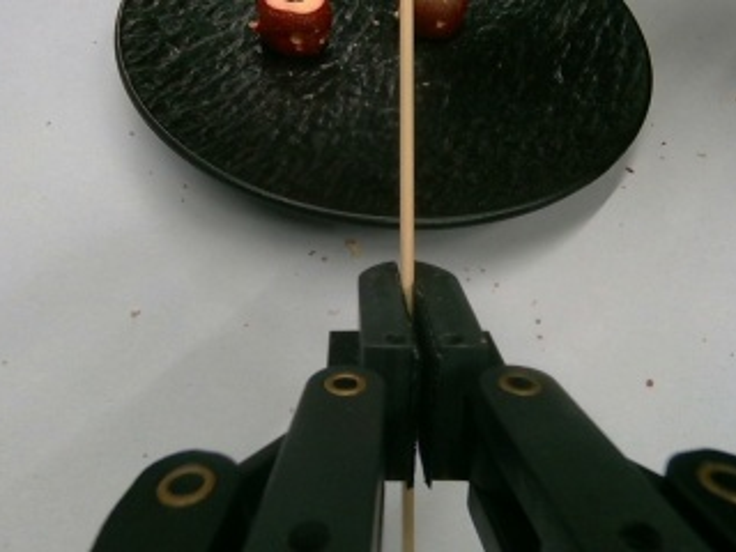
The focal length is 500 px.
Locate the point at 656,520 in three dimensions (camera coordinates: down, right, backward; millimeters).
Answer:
(23, 27, -48)

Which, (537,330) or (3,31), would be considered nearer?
(537,330)

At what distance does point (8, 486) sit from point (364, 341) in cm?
11.1

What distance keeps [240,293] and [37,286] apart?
0.063 m

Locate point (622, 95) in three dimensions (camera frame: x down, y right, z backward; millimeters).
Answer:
(-67, 95, -188)

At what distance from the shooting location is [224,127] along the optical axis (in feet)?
0.551

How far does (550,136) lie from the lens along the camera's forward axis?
7.12 inches

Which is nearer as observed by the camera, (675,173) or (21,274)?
(21,274)

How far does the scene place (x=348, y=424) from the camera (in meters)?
0.063

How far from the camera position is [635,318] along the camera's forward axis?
0.163 meters

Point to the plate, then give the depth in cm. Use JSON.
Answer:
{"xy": [507, 127], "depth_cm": 18.7}

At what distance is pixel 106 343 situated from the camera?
0.144 metres

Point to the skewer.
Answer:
(405, 139)

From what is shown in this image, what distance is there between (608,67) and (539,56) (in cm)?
2.8

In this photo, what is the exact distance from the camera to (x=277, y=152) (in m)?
0.165

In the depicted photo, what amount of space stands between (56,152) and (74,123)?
0.016 meters

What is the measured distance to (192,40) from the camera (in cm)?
19.1

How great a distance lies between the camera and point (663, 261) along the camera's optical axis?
0.176 metres

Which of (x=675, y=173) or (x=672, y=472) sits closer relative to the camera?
(x=672, y=472)
